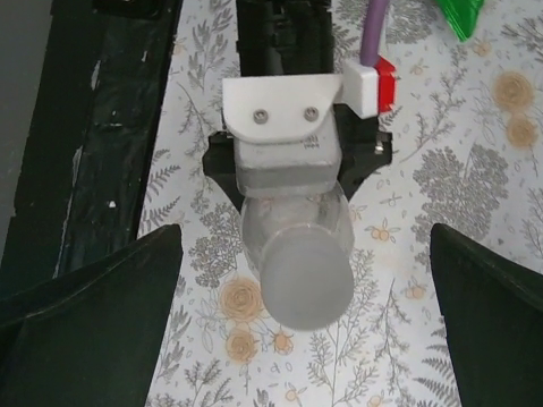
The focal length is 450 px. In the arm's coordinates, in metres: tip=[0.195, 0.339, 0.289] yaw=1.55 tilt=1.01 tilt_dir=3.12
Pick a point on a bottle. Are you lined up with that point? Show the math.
Bottle: pixel (297, 236)
Where the gripper would land if lowered straight down: (304, 235)
Error right in the picture ≈ -0.002 m
Error up in the picture ≈ 0.000 m
Picture right, in the arm's axes = (cos(yaw), sin(yaw)) = (cos(1.55), sin(1.55)) = (0.021, 1.000)
Picture up, in the arm's axes = (-sin(yaw), cos(yaw)) = (-1.000, 0.021)
Move = error right · picture right + error up · picture up = -0.002 · (0.021, 1.000) + 0.000 · (-1.000, 0.021) = (0.000, -0.002) m
Goal = tip + move = (0.195, 0.339) + (0.000, -0.002) = (0.195, 0.337) m
Distance to move = √(0.000² + (-0.002)²) = 0.002 m
Lined up (within 0.02 m)? 0.002 < 0.02, so yes
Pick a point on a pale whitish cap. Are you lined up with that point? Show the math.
Pale whitish cap: pixel (306, 276)
Where the gripper would land if lowered straight down: (304, 235)
Error right in the picture ≈ 0.001 m
Error up in the picture ≈ -0.014 m
Picture right, in the arm's axes = (cos(yaw), sin(yaw)) = (cos(1.55), sin(1.55)) = (0.021, 1.000)
Picture up, in the arm's axes = (-sin(yaw), cos(yaw)) = (-1.000, 0.021)
Move = error right · picture right + error up · picture up = 0.001 · (0.021, 1.000) + (-0.014) · (-1.000, 0.021) = (0.014, 0.001) m
Goal = tip + move = (0.195, 0.339) + (0.014, 0.001) = (0.209, 0.340) m
Distance to move = √(0.014² + 0.001²) = 0.014 m
Lined up (within 0.02 m)? 0.014 < 0.02, so yes
